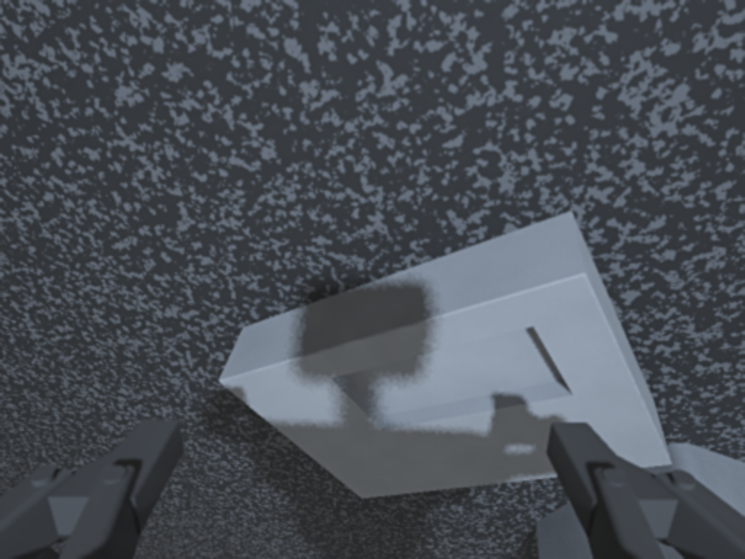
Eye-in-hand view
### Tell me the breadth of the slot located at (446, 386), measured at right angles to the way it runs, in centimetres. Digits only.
4.0

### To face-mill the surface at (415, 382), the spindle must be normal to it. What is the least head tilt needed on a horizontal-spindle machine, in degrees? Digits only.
90

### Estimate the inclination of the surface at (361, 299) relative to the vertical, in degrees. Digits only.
0

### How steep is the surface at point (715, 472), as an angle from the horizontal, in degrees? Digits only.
90

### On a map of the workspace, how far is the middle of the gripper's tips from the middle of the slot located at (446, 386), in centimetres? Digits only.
4.7

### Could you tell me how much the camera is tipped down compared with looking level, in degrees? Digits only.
46

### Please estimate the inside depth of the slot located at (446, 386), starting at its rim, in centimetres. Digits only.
0.7

